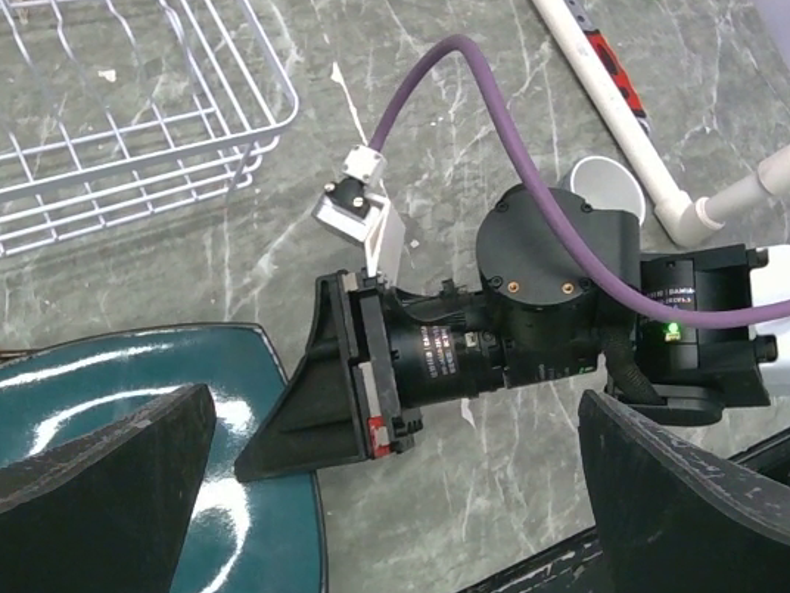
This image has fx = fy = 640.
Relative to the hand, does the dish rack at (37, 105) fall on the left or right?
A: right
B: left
B
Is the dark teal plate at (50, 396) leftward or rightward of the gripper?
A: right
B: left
B
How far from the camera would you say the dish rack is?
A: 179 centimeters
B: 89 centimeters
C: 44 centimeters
C
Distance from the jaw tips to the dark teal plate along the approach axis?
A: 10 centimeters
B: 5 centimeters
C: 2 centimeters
A
